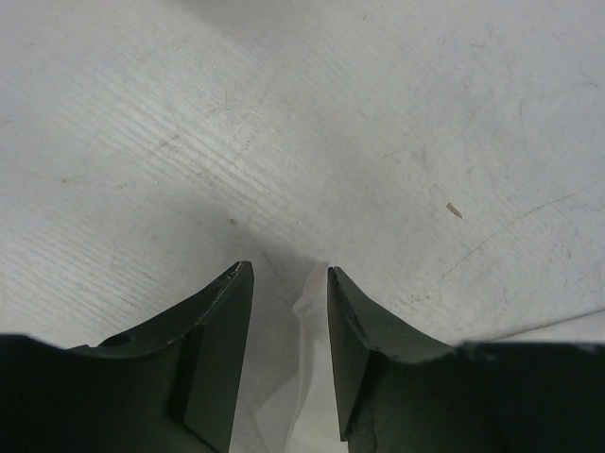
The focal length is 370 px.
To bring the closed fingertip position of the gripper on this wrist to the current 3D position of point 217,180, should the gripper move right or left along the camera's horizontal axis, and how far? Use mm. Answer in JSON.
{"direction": "left", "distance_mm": 34}

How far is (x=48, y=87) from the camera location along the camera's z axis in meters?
0.157

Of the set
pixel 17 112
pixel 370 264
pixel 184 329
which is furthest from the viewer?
pixel 370 264

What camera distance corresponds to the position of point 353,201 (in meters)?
0.195

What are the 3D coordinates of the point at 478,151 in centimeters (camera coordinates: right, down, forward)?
(10.2, -4.5, 21.1)

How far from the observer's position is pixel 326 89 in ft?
0.613

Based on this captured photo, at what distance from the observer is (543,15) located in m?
0.214

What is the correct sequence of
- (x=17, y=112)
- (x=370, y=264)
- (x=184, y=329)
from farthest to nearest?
1. (x=370, y=264)
2. (x=17, y=112)
3. (x=184, y=329)

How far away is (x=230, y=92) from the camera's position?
17.6 centimetres

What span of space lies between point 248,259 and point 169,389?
123 millimetres

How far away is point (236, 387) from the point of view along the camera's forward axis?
121 mm

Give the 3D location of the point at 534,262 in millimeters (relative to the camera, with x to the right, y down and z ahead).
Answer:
(144, 20, 227)

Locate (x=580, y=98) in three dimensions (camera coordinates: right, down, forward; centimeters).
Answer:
(17.2, -8.1, 22.6)

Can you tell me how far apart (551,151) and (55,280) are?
0.912ft

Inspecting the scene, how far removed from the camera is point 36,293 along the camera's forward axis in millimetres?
163

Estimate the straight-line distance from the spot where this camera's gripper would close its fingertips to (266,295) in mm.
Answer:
43

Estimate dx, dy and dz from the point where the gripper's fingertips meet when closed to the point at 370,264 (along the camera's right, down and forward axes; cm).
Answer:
(4.2, 0.1, 5.1)

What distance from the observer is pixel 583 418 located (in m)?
0.029

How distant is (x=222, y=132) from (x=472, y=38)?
0.486 ft

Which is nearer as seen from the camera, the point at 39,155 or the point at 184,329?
the point at 184,329

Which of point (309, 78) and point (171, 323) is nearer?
point (171, 323)

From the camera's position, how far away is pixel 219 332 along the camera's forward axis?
0.096m

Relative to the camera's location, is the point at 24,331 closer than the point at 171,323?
No

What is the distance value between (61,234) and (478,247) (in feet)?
0.711

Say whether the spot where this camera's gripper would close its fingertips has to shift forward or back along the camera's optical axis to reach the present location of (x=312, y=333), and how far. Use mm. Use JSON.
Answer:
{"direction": "forward", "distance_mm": 45}

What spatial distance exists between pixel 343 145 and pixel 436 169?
2.19 inches

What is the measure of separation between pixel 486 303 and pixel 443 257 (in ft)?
0.138
